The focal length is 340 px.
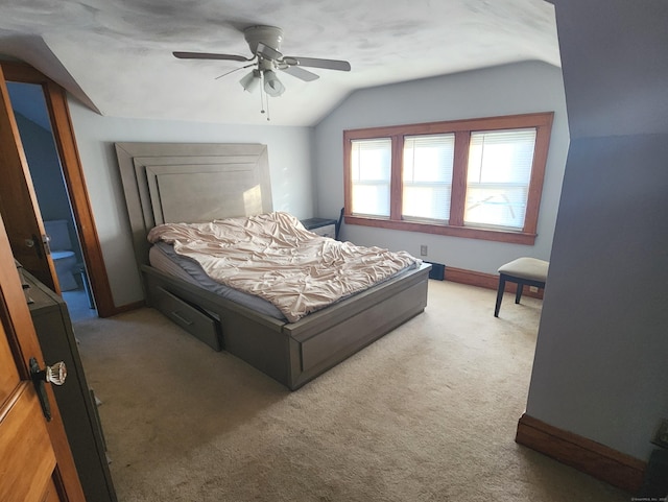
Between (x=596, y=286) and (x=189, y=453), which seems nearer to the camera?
(x=596, y=286)

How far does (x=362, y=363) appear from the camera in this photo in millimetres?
2432

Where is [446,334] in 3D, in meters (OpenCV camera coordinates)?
(0.94, 0.70, 2.81)

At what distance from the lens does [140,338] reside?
287cm

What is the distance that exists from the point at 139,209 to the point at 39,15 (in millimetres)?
1769

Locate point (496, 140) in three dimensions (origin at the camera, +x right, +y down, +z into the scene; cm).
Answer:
(166, -113, 344)

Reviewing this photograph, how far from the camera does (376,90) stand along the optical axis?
13.5 feet

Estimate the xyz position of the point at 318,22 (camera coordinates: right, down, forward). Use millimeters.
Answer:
(-97, -1461, 2145)

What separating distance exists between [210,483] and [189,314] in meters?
1.51

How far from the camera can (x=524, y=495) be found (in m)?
1.47

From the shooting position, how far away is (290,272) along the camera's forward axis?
2.73 metres

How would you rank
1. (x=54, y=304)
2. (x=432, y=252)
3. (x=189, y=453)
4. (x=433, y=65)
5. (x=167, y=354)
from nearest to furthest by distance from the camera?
(x=54, y=304) < (x=189, y=453) < (x=167, y=354) < (x=433, y=65) < (x=432, y=252)

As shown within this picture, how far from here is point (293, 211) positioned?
15.9 feet

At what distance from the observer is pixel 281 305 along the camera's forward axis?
2.12 m

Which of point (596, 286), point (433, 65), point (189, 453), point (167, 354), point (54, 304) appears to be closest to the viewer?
point (54, 304)

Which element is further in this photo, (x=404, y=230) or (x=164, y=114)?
(x=404, y=230)

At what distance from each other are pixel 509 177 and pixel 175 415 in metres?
3.54

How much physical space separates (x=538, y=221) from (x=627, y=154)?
226 centimetres

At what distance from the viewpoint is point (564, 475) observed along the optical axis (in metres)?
1.55

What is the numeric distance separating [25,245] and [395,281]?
2.39 metres

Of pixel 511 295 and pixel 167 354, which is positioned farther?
pixel 511 295

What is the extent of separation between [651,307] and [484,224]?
2496 millimetres

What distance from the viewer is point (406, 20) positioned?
212cm
